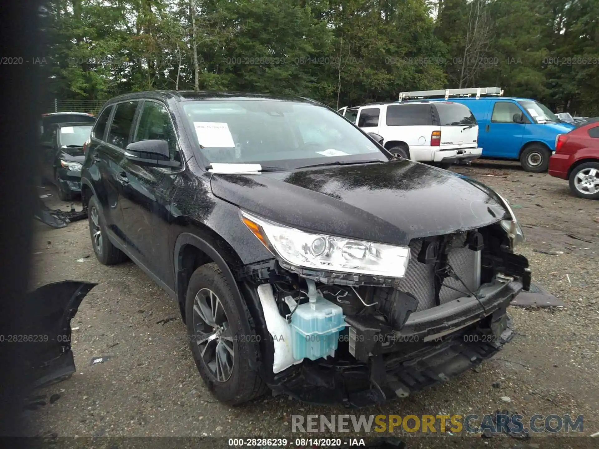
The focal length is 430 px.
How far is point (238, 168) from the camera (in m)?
2.721
